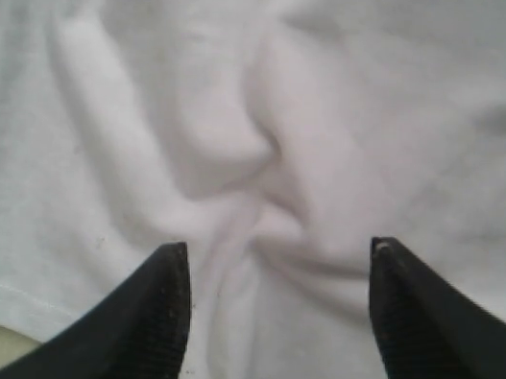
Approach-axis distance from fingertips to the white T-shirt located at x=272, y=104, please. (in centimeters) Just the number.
5.6
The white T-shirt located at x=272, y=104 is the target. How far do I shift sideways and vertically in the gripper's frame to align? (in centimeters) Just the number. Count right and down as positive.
(-0.2, -3.0)
